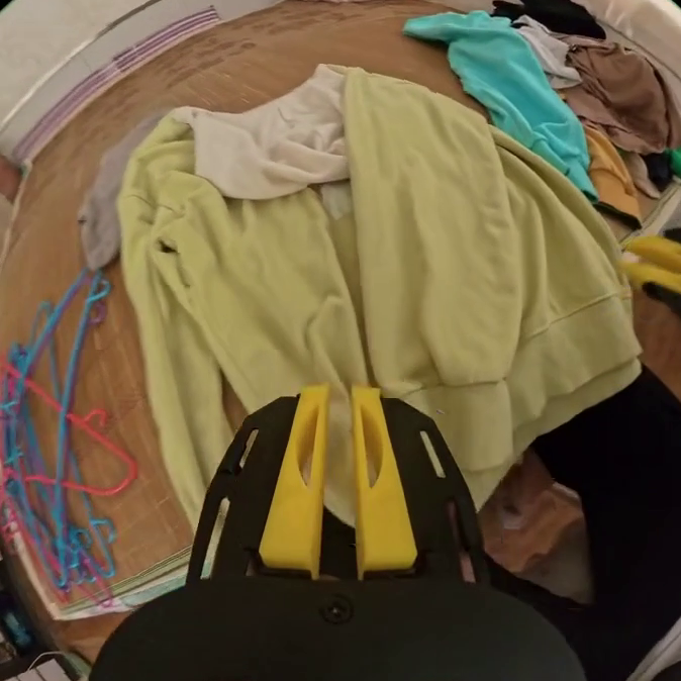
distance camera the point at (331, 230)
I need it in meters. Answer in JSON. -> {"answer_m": 0.293}
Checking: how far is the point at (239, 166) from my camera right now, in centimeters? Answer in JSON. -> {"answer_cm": 29.1}
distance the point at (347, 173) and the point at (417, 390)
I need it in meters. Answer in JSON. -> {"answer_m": 0.244}
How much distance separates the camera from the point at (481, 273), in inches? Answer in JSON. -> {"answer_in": 8.8}
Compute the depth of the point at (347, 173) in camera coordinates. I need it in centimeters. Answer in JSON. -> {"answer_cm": 29.2}
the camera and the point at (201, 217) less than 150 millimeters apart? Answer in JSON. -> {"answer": false}
